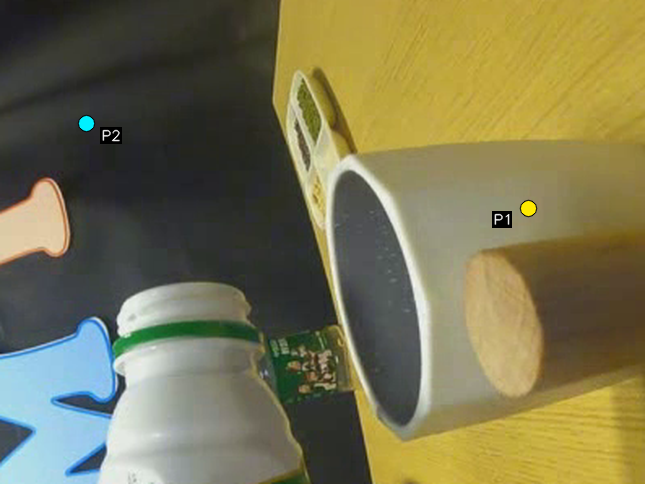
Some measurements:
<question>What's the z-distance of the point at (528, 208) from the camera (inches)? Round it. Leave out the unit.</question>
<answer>4</answer>
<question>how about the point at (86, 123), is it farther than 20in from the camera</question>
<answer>Yes.</answer>
